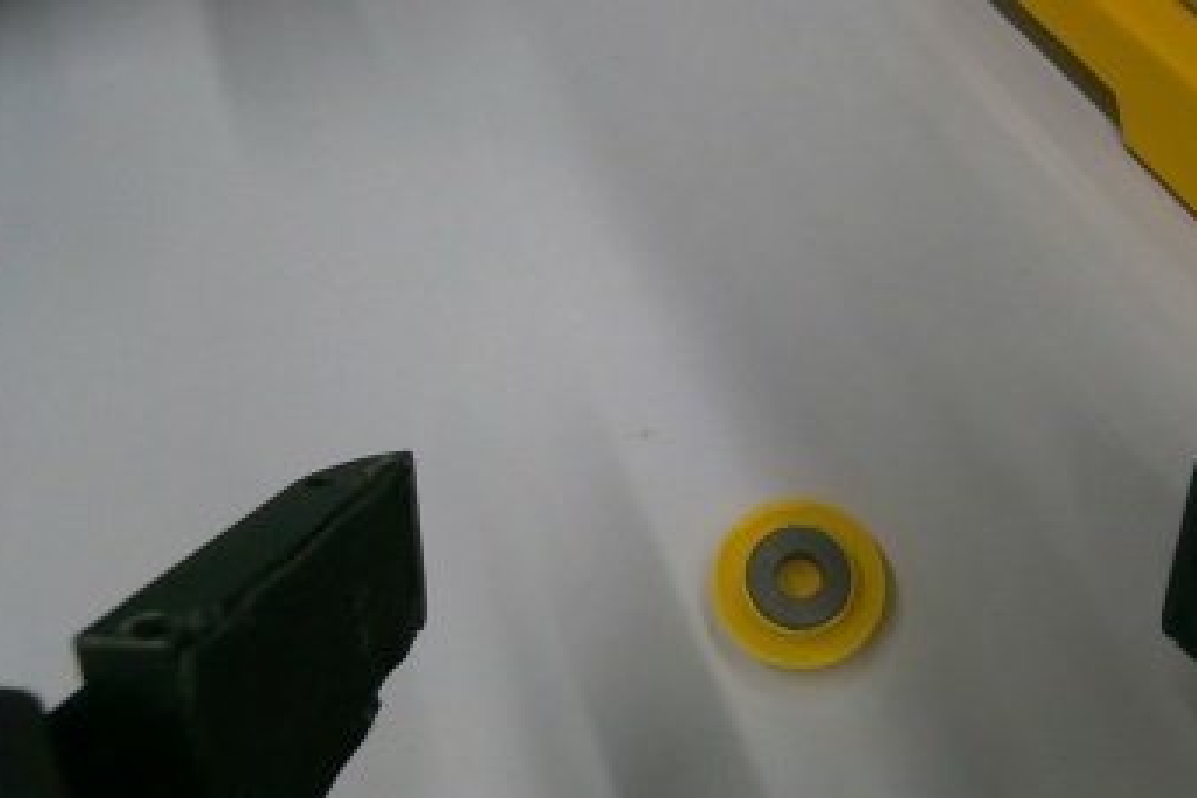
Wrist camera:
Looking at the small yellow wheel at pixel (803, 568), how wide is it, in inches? Roughly 1.1 inches.
